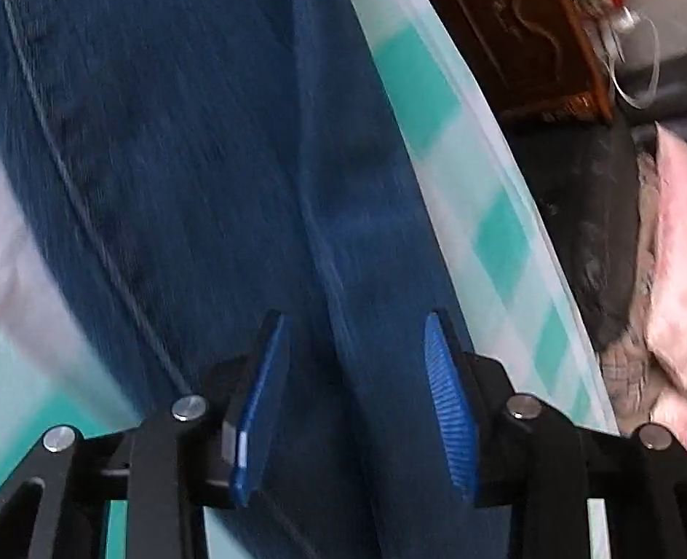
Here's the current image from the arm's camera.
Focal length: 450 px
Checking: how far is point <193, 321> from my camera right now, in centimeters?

11.7 cm

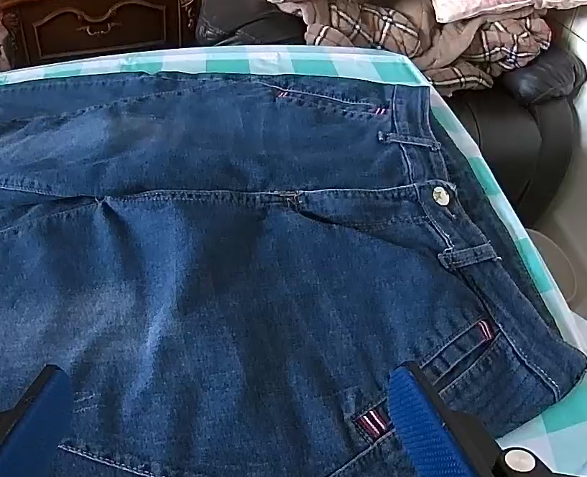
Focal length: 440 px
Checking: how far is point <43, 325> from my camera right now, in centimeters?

25.4 cm

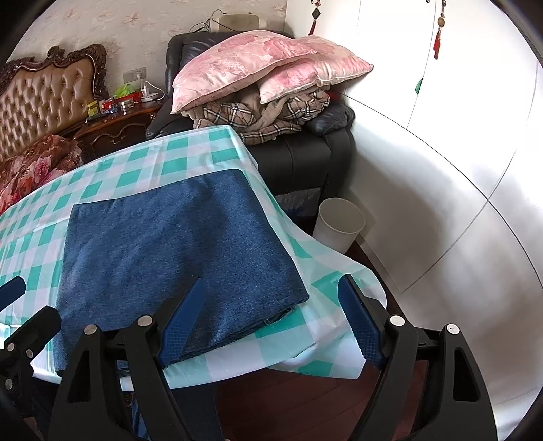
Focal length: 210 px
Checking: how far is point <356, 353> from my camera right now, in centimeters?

28.4 cm

